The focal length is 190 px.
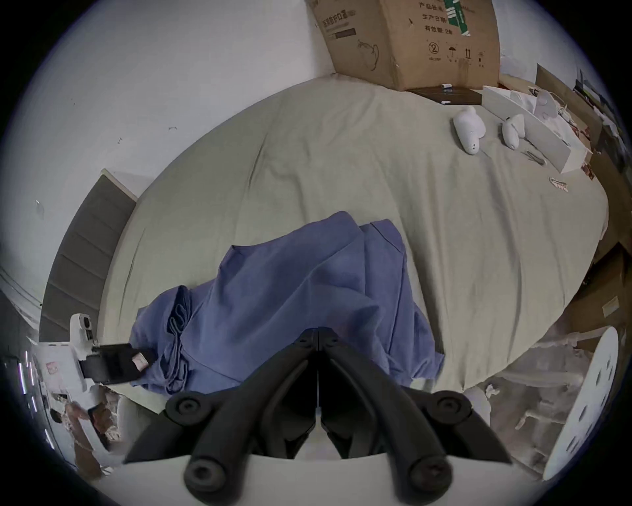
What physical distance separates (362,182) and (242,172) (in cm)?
25.1

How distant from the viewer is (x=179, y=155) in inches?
31.07

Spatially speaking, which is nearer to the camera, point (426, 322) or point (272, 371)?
point (272, 371)

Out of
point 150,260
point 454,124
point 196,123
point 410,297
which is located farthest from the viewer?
point 196,123

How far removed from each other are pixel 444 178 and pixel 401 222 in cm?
9.9

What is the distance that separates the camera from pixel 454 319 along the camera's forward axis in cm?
12.5

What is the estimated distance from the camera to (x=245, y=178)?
1.050 ft

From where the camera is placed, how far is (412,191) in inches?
7.67

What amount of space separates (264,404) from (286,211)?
0.719 ft

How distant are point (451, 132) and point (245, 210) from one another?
1.258 ft

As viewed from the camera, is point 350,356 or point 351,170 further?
point 351,170

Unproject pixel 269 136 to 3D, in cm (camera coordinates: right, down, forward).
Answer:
(-11.3, -28.4, 38.9)

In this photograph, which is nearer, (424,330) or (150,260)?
(424,330)

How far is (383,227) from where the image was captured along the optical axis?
0.174 m

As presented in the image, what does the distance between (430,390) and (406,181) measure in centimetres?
22.4

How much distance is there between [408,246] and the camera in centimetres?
16.8

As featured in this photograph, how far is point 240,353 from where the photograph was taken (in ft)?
0.546

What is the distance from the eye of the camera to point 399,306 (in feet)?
0.457

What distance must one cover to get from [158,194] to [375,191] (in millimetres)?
844

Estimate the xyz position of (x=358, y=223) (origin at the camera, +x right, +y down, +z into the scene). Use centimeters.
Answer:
(4.6, -3.2, 19.8)

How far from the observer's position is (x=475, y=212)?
0.524 feet

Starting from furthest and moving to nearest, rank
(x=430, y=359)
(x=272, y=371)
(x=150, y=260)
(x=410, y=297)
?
(x=150, y=260), (x=410, y=297), (x=430, y=359), (x=272, y=371)

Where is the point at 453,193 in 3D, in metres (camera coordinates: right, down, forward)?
(0.165, -0.073, 0.179)
